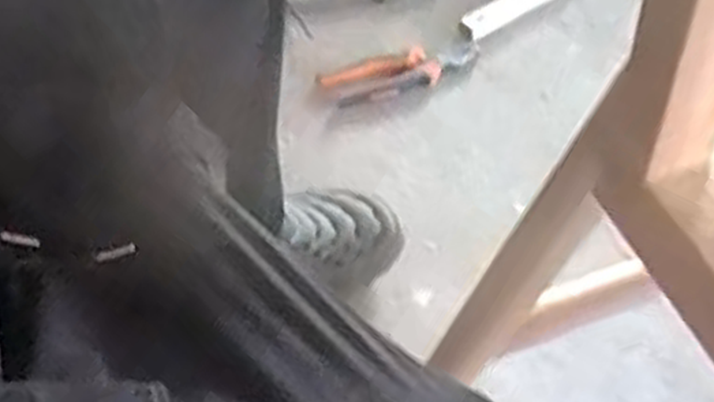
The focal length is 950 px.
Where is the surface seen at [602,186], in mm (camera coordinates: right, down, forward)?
(143, -8, 558)

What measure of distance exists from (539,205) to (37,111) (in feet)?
1.036

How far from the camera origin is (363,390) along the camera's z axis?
0.519m

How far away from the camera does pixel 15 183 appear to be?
0.480m

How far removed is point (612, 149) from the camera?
52.9 cm

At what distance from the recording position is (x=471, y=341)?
726 millimetres

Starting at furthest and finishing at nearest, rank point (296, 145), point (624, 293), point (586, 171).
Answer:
point (296, 145) → point (624, 293) → point (586, 171)

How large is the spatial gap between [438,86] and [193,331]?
60.1cm

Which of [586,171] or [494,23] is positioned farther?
[494,23]

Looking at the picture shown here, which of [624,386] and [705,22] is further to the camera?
[624,386]

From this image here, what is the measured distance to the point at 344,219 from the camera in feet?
2.771

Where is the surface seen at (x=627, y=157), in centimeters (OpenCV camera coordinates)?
(14.6, -2.3, 51.9)

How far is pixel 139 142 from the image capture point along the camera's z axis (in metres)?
0.504

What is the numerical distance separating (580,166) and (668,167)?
0.052 meters

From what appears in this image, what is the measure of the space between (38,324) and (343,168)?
559 millimetres

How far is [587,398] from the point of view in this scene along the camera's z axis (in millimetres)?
821

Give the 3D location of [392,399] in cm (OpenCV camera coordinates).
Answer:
(2.0, 11.2, 53.0)

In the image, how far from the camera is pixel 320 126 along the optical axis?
1.007 meters

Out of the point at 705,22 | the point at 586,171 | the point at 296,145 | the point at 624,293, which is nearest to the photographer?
the point at 705,22

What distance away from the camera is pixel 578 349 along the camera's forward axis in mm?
832

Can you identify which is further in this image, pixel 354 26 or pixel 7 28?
pixel 354 26

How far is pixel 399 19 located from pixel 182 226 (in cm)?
62.3

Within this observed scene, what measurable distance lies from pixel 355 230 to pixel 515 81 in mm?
309
